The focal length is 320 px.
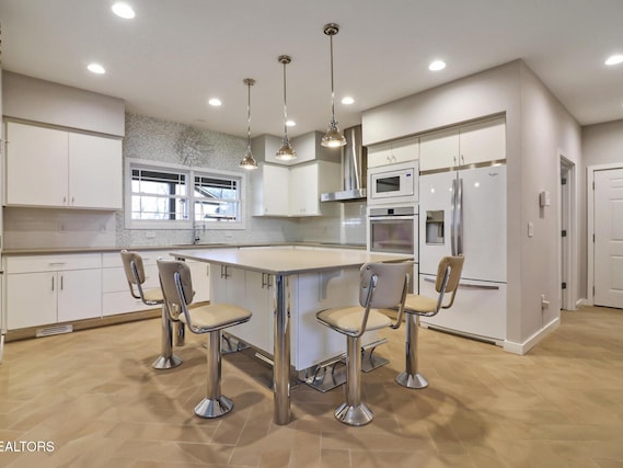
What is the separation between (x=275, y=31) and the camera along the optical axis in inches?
101

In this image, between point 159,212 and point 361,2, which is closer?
point 361,2

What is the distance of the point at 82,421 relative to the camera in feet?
6.08

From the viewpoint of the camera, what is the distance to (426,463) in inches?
60.8

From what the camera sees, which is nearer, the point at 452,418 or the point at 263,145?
the point at 452,418

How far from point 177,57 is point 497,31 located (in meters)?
2.71

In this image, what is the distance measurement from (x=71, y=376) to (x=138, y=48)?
2736 mm

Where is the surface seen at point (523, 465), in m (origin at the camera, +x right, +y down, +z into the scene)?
(1.00, 1.09, 1.54)

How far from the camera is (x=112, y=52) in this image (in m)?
2.82

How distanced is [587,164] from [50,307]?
23.4 ft

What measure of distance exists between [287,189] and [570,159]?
4079 millimetres

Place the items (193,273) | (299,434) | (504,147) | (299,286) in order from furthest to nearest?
(193,273) > (504,147) > (299,286) > (299,434)

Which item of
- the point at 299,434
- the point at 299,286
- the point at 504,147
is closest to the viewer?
the point at 299,434

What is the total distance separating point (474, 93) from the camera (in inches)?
126

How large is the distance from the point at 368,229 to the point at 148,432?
3.13 meters

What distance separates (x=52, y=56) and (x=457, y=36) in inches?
140

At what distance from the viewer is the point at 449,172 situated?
3.42 m

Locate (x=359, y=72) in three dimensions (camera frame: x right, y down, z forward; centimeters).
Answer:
(48, -161, 323)

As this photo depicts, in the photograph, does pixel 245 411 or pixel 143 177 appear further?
pixel 143 177

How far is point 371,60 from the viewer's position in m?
3.01

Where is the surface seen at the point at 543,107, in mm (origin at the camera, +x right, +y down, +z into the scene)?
(2417, -1313, 3407)

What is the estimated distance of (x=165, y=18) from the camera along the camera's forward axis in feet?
7.79

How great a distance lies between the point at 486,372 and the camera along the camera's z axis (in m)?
2.55
